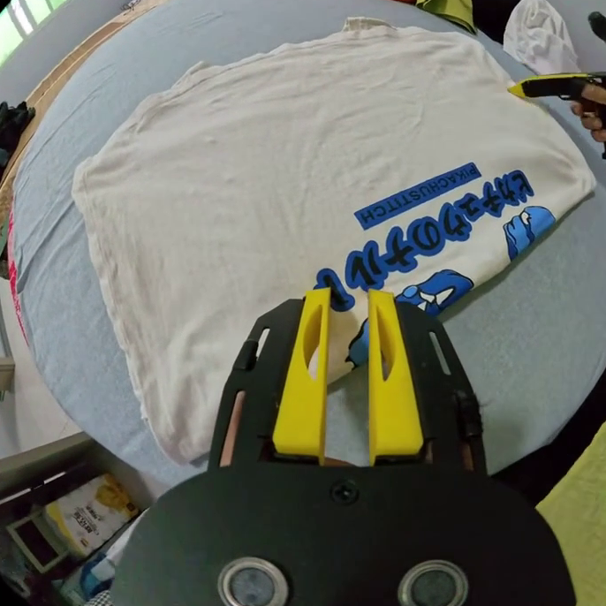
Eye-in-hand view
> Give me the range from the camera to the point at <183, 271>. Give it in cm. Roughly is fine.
21 cm
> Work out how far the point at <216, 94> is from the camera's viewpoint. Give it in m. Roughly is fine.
0.24 m
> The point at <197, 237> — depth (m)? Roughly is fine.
0.21 m
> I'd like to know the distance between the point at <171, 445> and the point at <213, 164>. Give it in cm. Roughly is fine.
26 cm
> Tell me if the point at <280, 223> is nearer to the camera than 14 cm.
No
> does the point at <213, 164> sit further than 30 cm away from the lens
No
